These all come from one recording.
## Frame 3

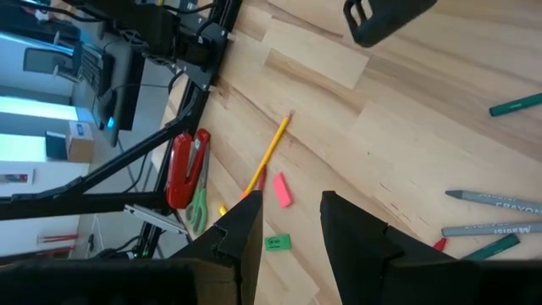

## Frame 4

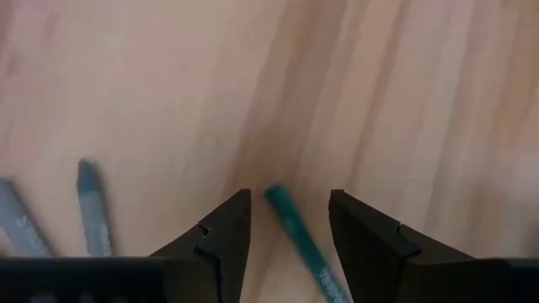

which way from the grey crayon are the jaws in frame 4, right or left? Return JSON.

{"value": "right"}

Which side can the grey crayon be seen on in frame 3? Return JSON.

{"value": "right"}

